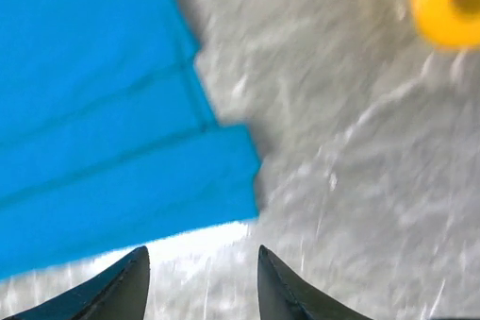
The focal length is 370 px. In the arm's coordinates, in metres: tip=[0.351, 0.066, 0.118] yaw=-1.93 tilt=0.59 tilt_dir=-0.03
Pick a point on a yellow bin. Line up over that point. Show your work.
Yellow bin: at (457, 17)
Where the gripper would land: (242, 189)
Offset right in the picture ≈ 0.093 m
Offset up in the picture ≈ 0.091 m
Picture right, in the arm's axes = (cos(yaw), sin(yaw)) = (cos(-1.93), sin(-1.93)) = (-0.352, -0.936)
Picture up, in the arm's axes = (-sin(yaw), cos(yaw)) = (0.936, -0.352)
Move = offset right * picture right + offset up * picture up = 0.093 * (-0.352, -0.936) + 0.091 * (0.936, -0.352) = (0.052, -0.119) m
New position = tip + move = (0.351, 0.066) + (0.052, -0.119) = (0.403, -0.053) m
Distance to move = sqrt(0.052^2 + (-0.119)^2) = 0.130 m
Lined up before moving (within 0.02 m)? 0.130 >= 0.02, so no
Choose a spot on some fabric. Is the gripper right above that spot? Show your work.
Fabric: at (66, 138)
Where the gripper would land: (242, 189)
Offset right in the picture ≈ -0.125 m
Offset up in the picture ≈ 0.031 m
Picture right, in the arm's axes = (cos(yaw), sin(yaw)) = (cos(-1.93), sin(-1.93)) = (-0.352, -0.936)
Picture up, in the arm's axes = (-sin(yaw), cos(yaw)) = (0.936, -0.352)
Move = offset right * picture right + offset up * picture up = -0.125 * (-0.352, -0.936) + 0.031 * (0.936, -0.352) = (0.073, 0.106) m
New position = tip + move = (0.351, 0.066) + (0.073, 0.106) = (0.424, 0.172) m
Distance to move = sqrt(0.073^2 + 0.106^2) = 0.129 m
Lined up (within 0.02 m)? 0.129 >= 0.02, so no
